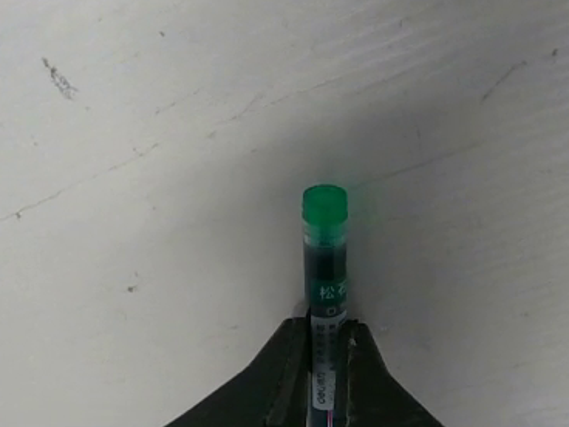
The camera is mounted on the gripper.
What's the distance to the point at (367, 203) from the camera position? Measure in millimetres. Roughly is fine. 131
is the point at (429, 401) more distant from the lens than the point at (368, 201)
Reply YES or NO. YES
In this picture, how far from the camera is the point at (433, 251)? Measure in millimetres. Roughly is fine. 133
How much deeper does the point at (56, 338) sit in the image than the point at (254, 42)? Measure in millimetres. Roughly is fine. 52
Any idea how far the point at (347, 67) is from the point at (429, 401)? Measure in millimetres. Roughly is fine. 90
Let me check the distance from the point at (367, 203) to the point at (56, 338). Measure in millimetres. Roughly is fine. 97
